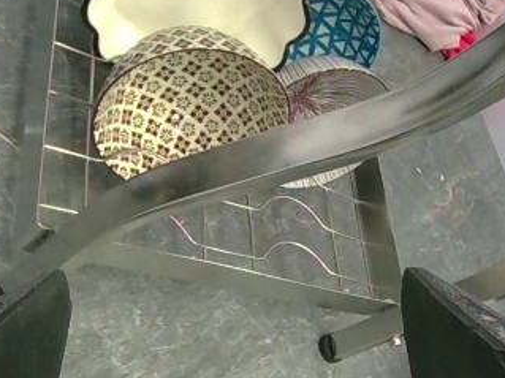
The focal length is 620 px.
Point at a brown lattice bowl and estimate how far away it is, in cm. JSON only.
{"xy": [189, 92], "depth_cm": 35.7}
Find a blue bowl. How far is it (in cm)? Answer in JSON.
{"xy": [344, 15], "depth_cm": 45.8}
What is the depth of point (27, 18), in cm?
43.3
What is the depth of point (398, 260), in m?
0.56
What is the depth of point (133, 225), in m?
0.25
